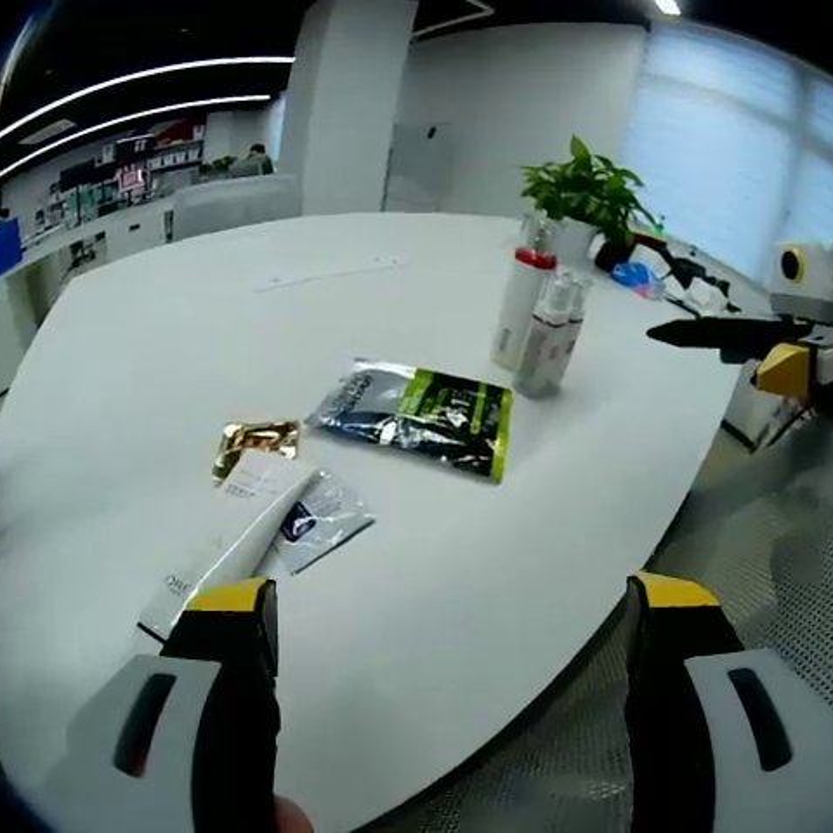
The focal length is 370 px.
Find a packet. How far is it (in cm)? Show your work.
Location: (436, 415)
Edges: (337, 387), (507, 436)
Size in the image = √((507 - 337)² + (436 - 387)²) = 177 px
Actual size ≈ 15.7 cm
Distance = focal length × actual size / size in the image = 370 × 15.7 / 177 = 32.8 cm
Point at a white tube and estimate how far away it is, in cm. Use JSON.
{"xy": [262, 486], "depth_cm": 21.4}
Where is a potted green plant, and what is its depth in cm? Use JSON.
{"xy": [583, 191], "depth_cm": 79.5}
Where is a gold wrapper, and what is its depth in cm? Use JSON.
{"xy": [275, 438], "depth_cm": 26.6}
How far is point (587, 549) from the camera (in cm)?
23.3
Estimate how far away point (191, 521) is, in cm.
19.7
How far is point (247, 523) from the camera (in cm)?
18.7
